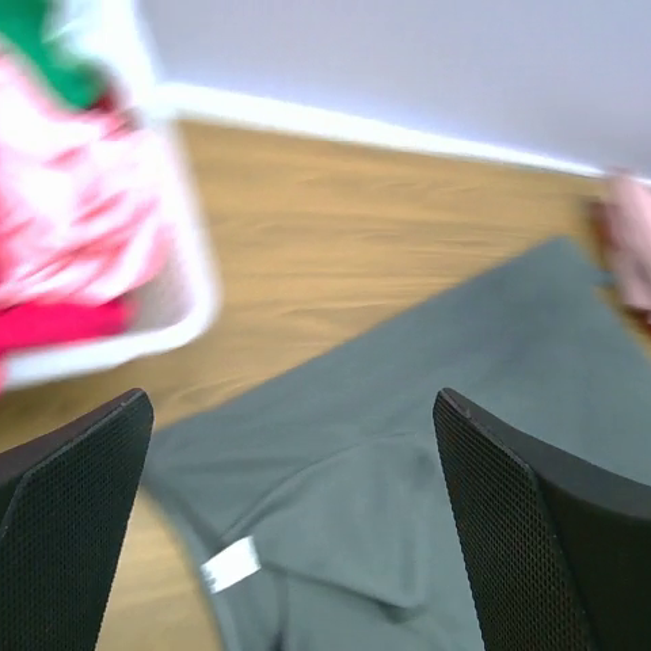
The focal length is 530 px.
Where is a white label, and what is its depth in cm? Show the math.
Position in the image: (236, 562)
Edges: (205, 580), (256, 551)
Size in the image = sqrt((256 - 205)**2 + (580 - 551)**2) = 59 px
Physical size ~ 3.9 cm
Distance from the camera = focal length * physical size / size in the image = 530 * 3.9 / 59 = 35.0 cm
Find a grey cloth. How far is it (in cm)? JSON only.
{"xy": [318, 464], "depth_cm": 42.6}
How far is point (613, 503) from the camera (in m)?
0.069
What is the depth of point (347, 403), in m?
0.463
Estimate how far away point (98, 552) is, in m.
0.113
